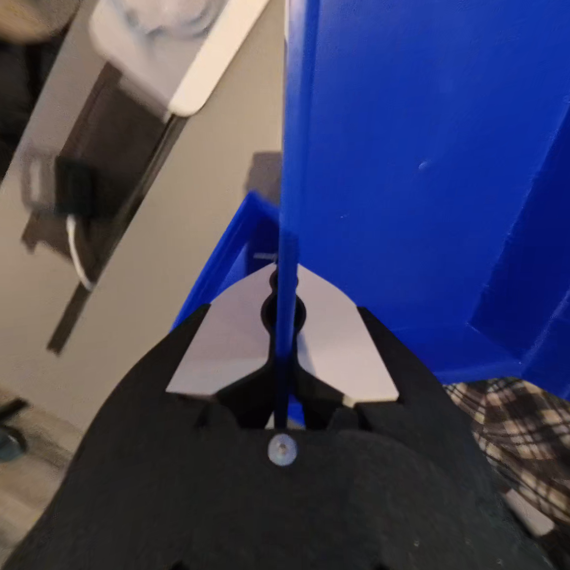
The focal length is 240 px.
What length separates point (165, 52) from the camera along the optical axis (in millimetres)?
313

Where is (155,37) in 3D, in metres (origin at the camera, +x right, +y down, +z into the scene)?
(-0.168, -0.320, 0.310)

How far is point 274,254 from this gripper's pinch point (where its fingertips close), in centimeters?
22.1

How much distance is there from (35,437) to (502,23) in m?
2.145

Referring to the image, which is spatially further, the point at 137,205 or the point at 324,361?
the point at 137,205

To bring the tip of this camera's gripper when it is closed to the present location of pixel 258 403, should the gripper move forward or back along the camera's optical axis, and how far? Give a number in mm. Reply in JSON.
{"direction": "back", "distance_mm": 69}

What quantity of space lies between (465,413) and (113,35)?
29.63 inches

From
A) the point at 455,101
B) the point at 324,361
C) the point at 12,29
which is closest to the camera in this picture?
the point at 324,361

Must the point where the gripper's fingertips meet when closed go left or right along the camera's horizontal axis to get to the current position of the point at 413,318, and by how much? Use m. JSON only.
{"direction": "right", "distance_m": 0.114}

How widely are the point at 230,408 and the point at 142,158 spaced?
15.62 inches

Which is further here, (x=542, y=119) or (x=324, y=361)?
(x=542, y=119)

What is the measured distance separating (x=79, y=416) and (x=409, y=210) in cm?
59.9

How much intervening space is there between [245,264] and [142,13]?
339 millimetres

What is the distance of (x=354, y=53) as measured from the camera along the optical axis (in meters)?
0.124

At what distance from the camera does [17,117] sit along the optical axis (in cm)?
98.8

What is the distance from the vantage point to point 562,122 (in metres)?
0.154

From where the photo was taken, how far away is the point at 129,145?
1.111 feet

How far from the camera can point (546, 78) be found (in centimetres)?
14.1

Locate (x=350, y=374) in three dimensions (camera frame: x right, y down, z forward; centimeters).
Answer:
(1.9, 2.6, 6.9)

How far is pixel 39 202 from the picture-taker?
296 mm

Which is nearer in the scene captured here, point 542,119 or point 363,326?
point 363,326

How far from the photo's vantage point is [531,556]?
0.041m

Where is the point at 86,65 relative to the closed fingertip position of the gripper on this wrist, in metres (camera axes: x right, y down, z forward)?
(-0.263, -0.282, 0.175)

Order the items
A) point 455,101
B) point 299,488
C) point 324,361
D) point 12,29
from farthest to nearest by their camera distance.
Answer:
1. point 12,29
2. point 455,101
3. point 324,361
4. point 299,488

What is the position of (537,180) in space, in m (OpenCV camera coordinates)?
(0.178, -0.073, 0.168)

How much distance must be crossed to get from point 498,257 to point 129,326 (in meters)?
0.482

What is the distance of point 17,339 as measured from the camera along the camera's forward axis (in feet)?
1.308
